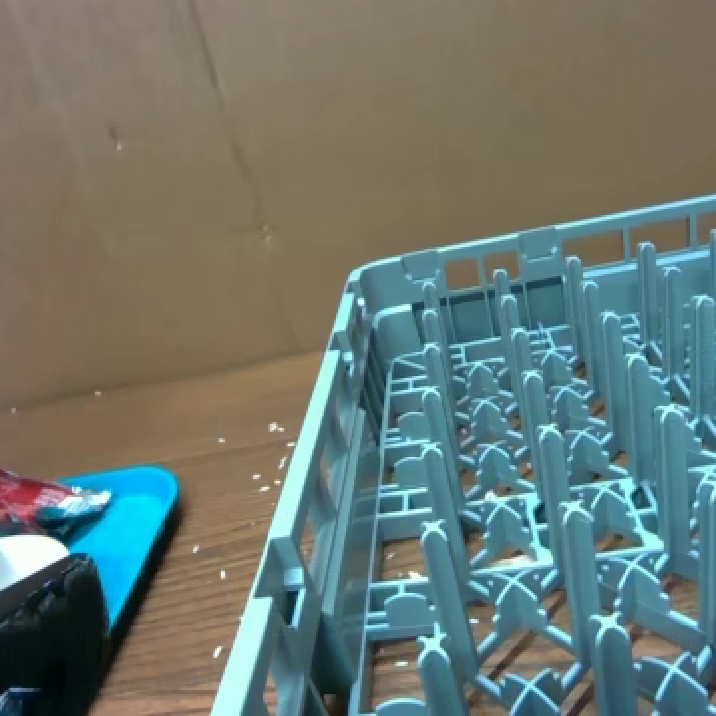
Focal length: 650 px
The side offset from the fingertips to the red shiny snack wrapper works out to 10.6 inches to the left.
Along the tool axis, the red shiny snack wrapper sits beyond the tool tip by 10.9 inches.
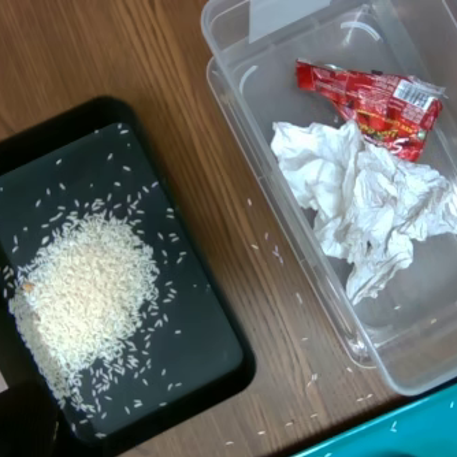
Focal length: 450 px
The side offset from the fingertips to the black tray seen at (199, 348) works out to 2.5 inches to the left.
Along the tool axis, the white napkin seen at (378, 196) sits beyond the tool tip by 11.5 inches.
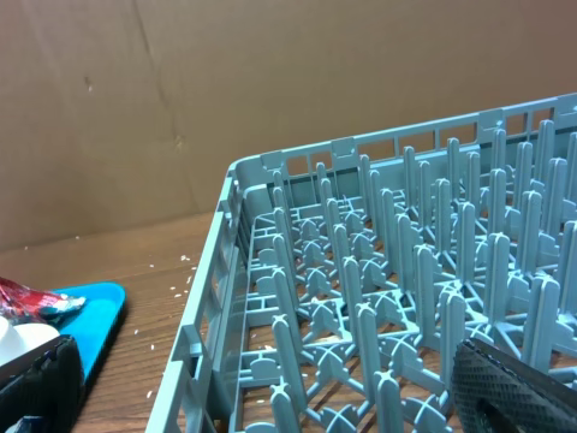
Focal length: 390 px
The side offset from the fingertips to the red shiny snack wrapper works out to 10.8 inches to the left.
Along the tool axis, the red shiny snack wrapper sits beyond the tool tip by 11.0 inches.
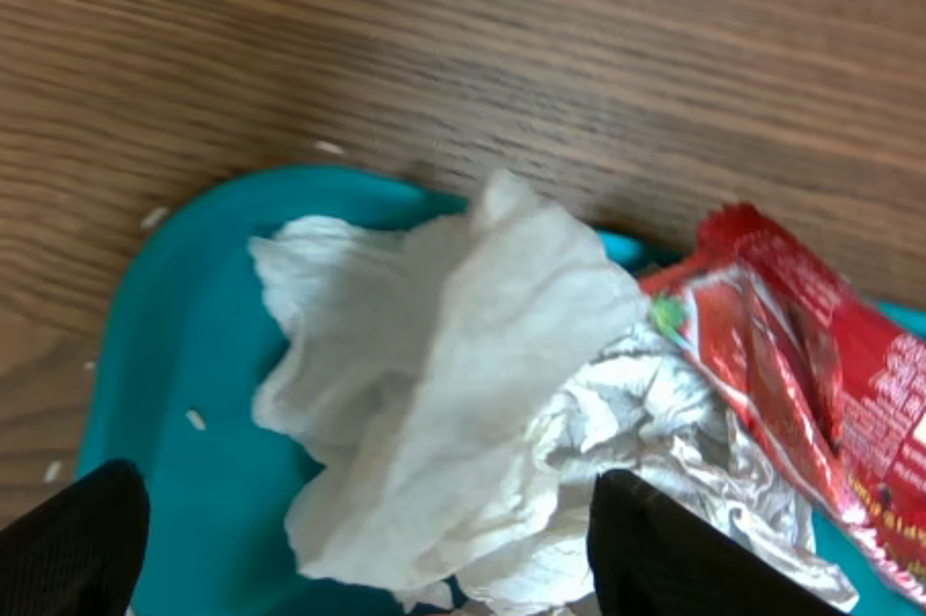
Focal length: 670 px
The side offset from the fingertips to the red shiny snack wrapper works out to 4.9 inches to the right.
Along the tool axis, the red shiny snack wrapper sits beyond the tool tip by 2.2 inches.
